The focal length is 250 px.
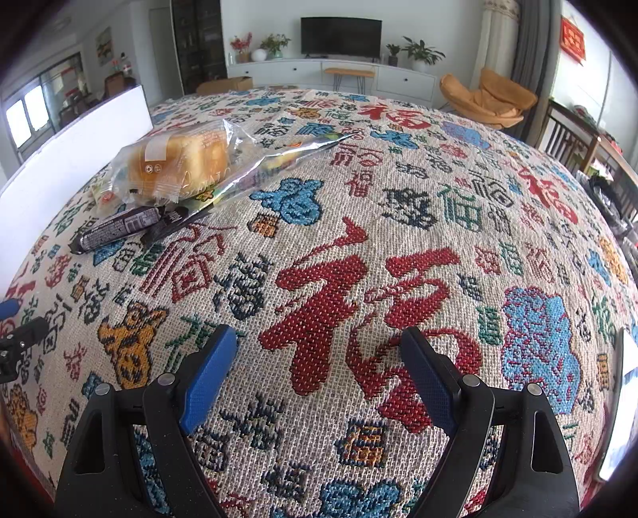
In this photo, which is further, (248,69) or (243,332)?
(248,69)

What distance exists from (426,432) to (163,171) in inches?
8.55

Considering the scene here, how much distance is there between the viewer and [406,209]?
0.179 m

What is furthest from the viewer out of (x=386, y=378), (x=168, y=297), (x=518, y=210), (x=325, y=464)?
(x=518, y=210)

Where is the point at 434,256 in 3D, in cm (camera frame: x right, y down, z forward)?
(7.9, -0.6, 15.0)

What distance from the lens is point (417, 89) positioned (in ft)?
6.135

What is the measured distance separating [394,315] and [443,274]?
0.047 meters

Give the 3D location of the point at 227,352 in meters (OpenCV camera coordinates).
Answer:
(-0.038, 0.038, 0.097)

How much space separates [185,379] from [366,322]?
0.089m

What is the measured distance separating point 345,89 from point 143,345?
9.013 feet

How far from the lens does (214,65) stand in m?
2.142

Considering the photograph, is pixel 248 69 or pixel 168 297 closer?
pixel 168 297

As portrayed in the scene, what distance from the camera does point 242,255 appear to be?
149mm

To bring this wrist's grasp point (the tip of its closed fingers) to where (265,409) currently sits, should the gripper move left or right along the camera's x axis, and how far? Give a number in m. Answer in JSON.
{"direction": "left", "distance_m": 0.023}

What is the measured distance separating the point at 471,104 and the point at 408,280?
5.715 feet

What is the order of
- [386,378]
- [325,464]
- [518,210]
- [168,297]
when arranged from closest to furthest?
[325,464] < [386,378] < [168,297] < [518,210]

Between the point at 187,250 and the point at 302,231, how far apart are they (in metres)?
0.081

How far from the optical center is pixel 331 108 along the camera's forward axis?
0.337 metres

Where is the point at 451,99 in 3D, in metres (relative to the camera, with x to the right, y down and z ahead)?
(0.948, -1.141, 1.227)

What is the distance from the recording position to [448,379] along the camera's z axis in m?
0.067

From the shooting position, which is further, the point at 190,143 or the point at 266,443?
the point at 190,143

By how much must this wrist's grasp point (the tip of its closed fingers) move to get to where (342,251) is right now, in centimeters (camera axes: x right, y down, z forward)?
(1.6, -4.5, 2.3)

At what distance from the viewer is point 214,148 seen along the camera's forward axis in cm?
16.1

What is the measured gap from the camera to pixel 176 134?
13.5 centimetres

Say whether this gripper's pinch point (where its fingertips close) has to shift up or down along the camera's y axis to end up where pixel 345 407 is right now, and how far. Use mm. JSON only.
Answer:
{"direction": "down", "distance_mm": 27}

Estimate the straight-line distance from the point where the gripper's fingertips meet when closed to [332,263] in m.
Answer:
0.041

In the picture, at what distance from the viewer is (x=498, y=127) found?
44.26 inches
